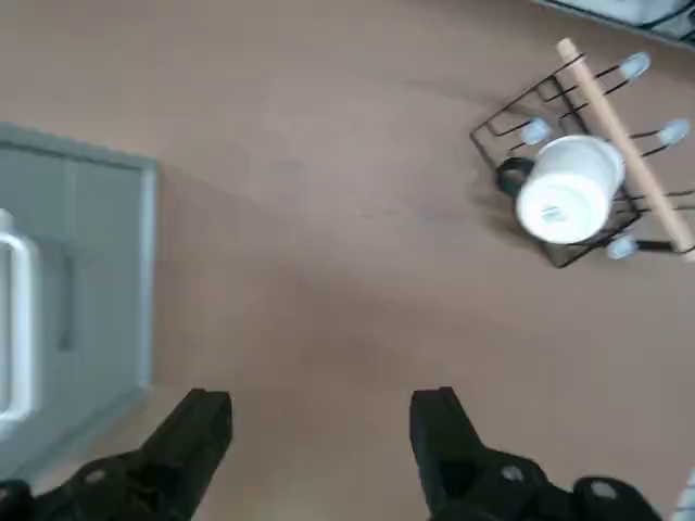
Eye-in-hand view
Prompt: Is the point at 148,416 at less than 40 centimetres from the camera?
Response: no

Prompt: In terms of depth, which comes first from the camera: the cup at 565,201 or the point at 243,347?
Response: The cup at 565,201.

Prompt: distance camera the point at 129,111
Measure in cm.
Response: 58.7 centimetres or so.

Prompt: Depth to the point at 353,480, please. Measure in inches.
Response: Its depth is about 25.2 inches.

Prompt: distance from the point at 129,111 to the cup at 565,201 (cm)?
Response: 57.4 centimetres

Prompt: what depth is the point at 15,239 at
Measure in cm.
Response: I'd estimate 34.9 centimetres.

